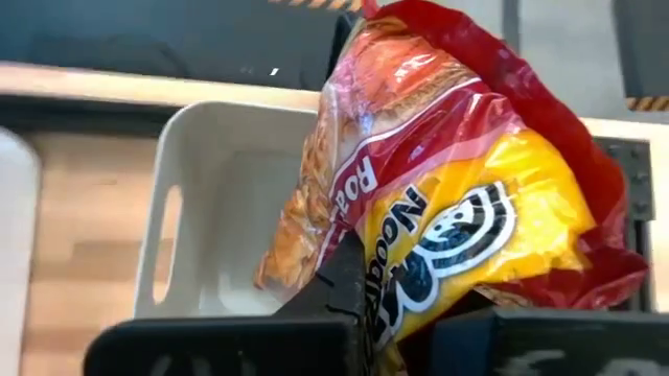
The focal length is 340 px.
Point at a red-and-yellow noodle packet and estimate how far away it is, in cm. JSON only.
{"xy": [456, 166], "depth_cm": 7.6}
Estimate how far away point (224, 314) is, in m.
0.22
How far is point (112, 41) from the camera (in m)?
0.24
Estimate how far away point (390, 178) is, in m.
0.09
